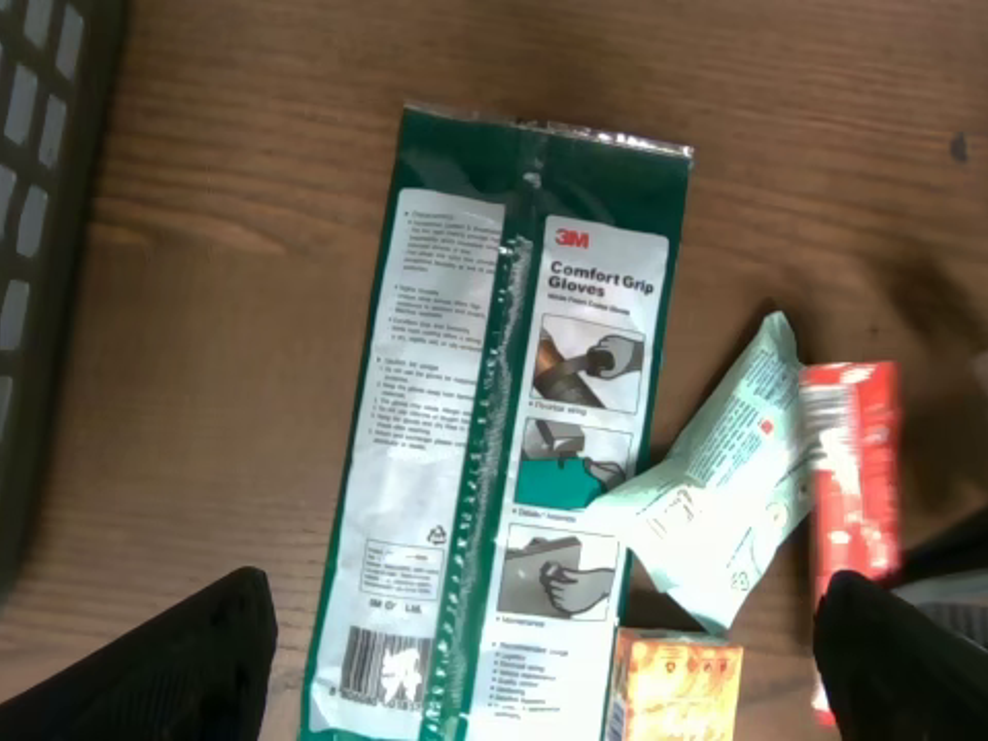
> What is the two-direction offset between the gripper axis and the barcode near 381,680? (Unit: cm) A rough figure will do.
left: 7 cm and down: 17 cm
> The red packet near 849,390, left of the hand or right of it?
right
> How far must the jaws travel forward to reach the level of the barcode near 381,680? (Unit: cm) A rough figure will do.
12 cm
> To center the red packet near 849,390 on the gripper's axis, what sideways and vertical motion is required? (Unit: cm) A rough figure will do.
right: 13 cm and down: 6 cm
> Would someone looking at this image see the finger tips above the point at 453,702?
yes
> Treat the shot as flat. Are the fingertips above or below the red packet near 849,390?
below
